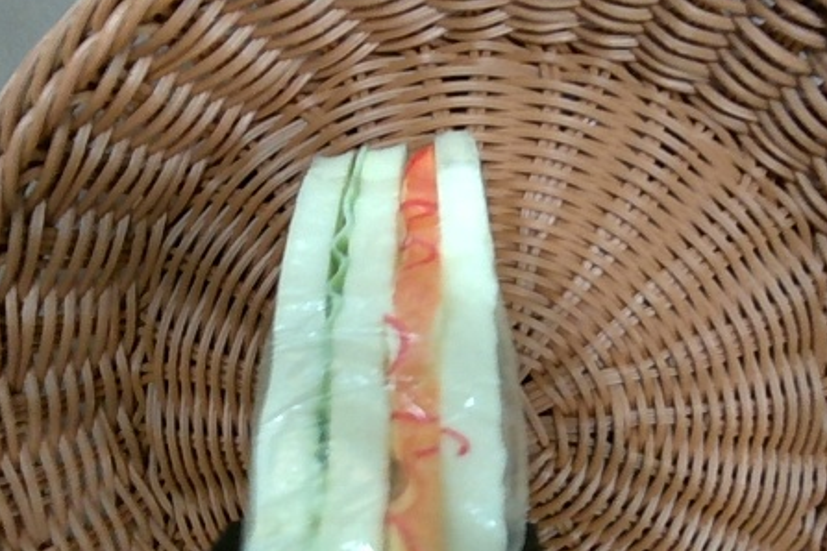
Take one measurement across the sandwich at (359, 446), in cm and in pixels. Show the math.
Real span ≈ 5.6 cm
Endpoints: (253, 438), (524, 460)
Span in pixels = √((524 − 253)² + (460 − 438)²) = 272 px
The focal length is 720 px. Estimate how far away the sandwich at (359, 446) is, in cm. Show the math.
Distance = focal length × real span / span in pixels = 720 × 5.6 / 272 = 14.8 cm
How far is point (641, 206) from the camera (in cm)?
20.4
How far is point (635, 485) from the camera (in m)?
0.22
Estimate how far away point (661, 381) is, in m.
0.21
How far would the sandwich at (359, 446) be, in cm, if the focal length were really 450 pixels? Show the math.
Distance = focal length × real span / span in pixels = 450 × 5.6 / 272 = 9.3 cm
